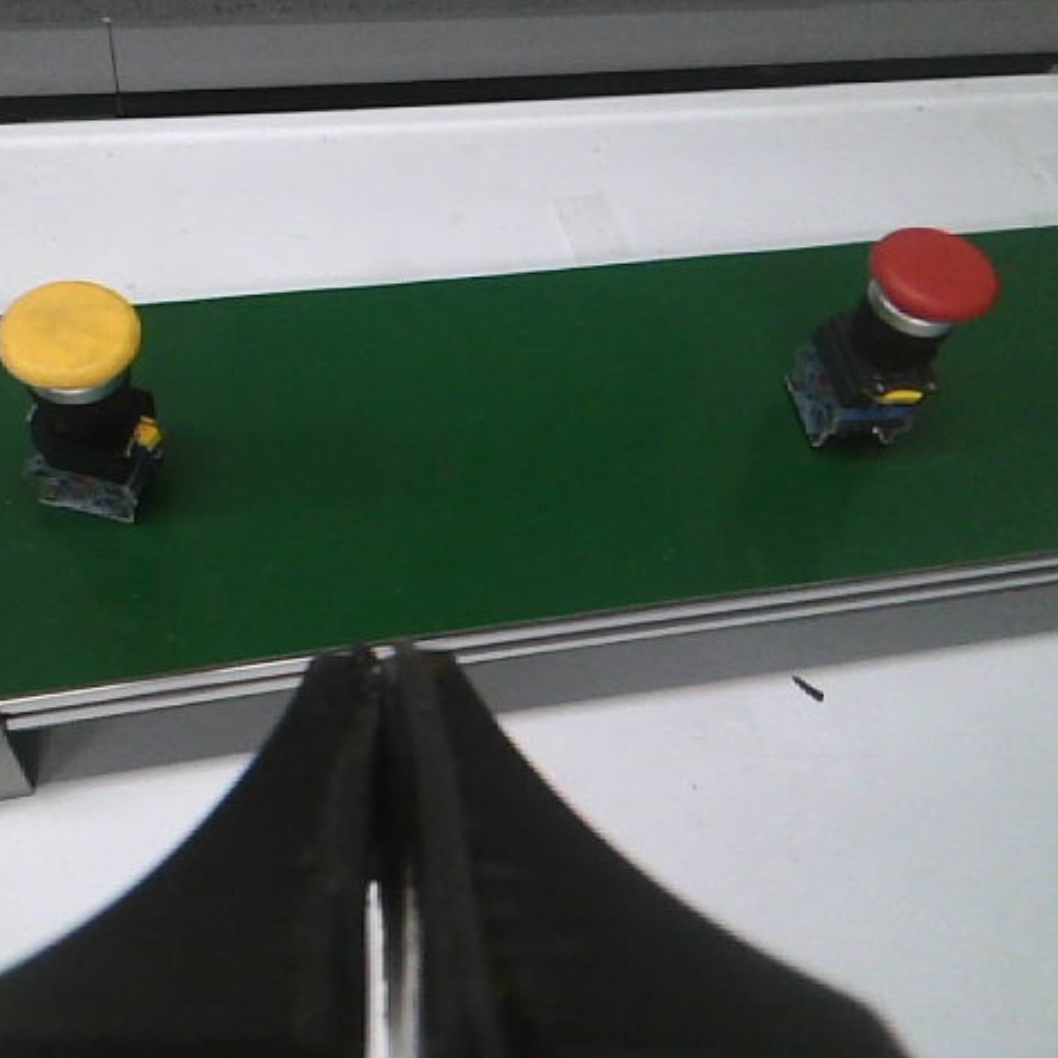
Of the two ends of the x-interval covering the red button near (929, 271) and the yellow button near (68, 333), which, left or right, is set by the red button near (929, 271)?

right

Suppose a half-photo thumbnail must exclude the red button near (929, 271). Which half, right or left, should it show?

left

